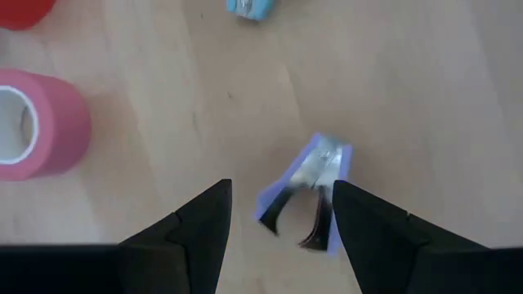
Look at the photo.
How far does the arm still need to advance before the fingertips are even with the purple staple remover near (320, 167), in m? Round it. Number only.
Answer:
0.02
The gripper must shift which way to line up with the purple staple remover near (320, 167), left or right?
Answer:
right
